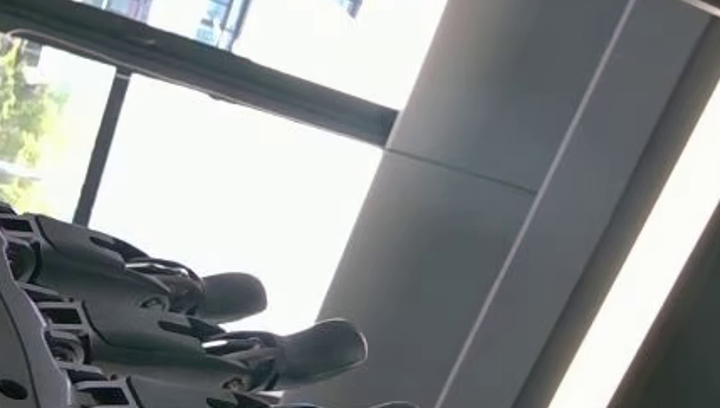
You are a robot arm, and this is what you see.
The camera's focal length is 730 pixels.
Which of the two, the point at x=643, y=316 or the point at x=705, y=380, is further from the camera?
The point at x=705, y=380.
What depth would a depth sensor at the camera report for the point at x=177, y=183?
Roughly 6.4 feet.
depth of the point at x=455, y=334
Roughly 6.6 feet.
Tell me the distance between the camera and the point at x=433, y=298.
Roughly 6.4 feet.
